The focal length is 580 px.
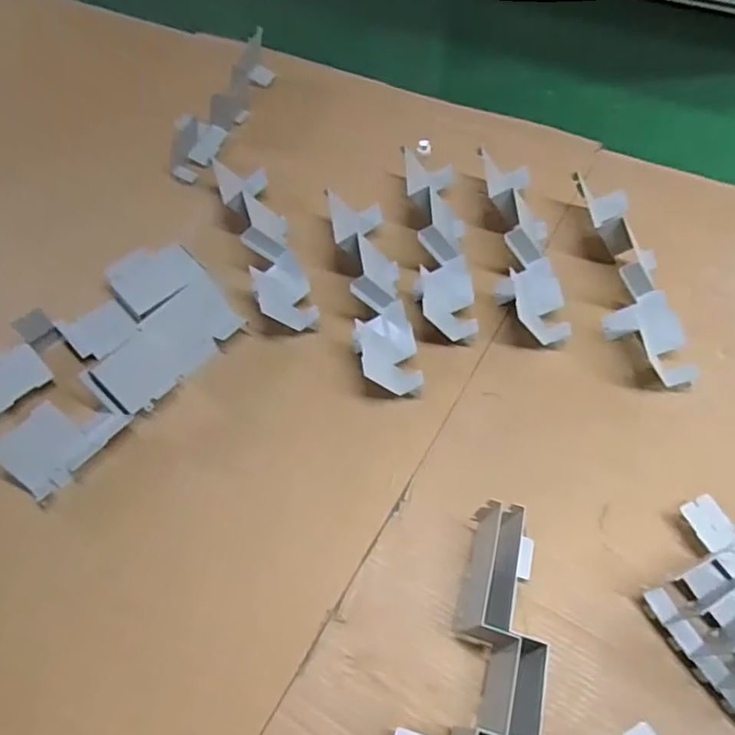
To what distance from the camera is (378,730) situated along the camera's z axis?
53.8cm

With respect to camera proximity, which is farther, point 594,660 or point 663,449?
point 663,449

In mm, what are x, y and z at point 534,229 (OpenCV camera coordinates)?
(225, -185, 780)

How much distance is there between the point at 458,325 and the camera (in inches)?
29.27

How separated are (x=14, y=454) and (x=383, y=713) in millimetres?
466

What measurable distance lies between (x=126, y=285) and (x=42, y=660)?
1.568ft

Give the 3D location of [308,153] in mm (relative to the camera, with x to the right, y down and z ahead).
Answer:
(-100, -364, 984)

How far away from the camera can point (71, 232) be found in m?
1.616

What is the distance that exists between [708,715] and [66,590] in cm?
70.6

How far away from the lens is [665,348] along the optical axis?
70.8 cm

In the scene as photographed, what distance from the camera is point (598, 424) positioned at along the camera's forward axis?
690 mm

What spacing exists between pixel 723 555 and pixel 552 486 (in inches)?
6.71

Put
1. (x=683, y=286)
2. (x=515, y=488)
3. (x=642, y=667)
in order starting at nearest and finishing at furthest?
(x=642, y=667) → (x=515, y=488) → (x=683, y=286)

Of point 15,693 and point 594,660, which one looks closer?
point 594,660

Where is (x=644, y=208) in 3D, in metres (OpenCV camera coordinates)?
(0.381, -0.219, 0.799)

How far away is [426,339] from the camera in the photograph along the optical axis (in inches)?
28.92

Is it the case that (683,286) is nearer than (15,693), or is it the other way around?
(15,693)

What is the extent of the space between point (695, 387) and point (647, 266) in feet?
0.544

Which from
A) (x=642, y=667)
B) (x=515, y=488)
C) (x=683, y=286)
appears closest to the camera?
(x=642, y=667)

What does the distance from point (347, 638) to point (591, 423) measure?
37.1 cm

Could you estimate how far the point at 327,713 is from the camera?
54.4 cm

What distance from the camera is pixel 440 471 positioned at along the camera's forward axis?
0.665 meters

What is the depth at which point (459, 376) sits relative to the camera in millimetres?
727
